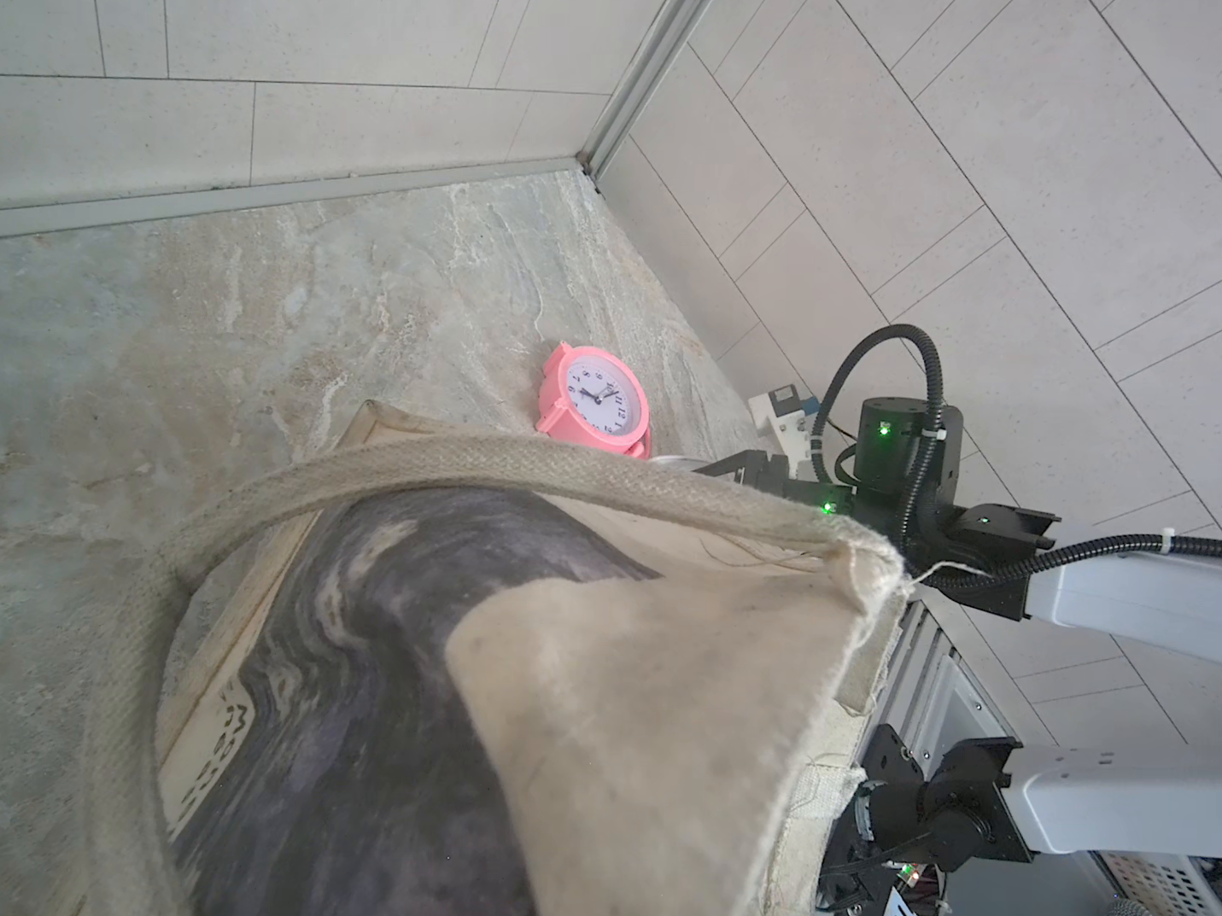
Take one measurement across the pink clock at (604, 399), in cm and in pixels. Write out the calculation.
True size ≈ 11.1 cm
Edge pixels: (541, 386), (648, 409)
Apparent size = √((648 - 541)² + (409 - 386)²) = 109 px
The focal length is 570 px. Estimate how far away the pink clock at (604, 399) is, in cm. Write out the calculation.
Depth = focal length × true size / apparent size = 570 × 11.1 / 109 = 58.0 cm
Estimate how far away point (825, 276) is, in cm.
66.7
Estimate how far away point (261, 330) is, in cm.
42.4
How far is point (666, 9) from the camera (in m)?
0.634
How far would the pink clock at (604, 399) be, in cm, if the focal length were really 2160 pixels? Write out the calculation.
Depth = focal length × true size / apparent size = 2160 × 11.1 / 109 = 220.0 cm
